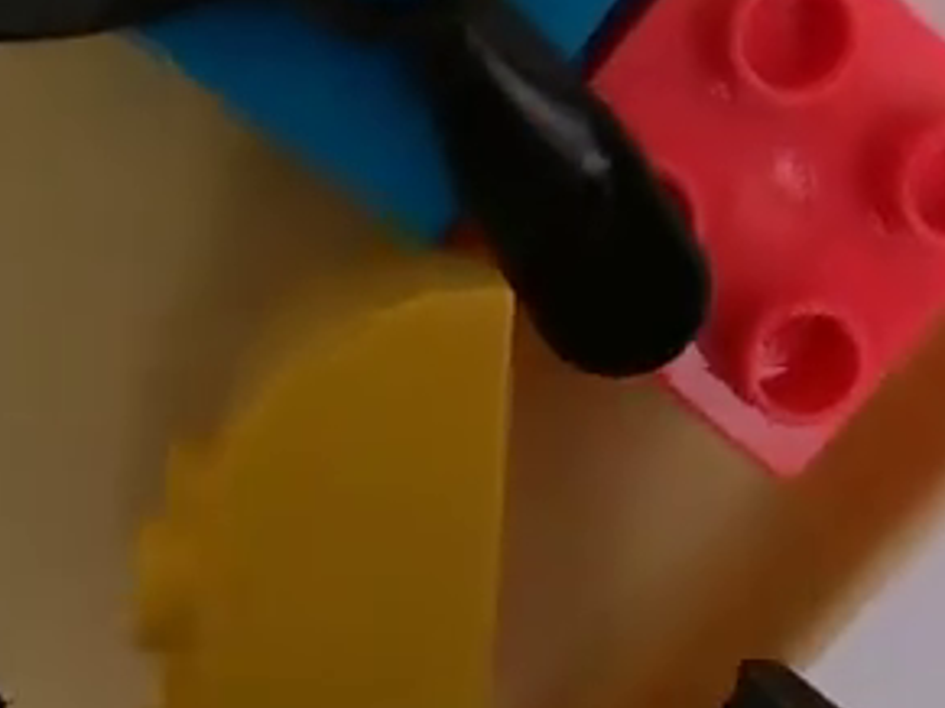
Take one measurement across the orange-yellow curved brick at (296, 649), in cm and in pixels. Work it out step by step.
True size ≈ 2.6 cm
Edges: (140, 642), (490, 659)
Size in pixels = √((490 − 140)² + (659 − 642)²) = 350 px
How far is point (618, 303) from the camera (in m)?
0.086
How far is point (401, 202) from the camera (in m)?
0.091
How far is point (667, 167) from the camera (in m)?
0.089
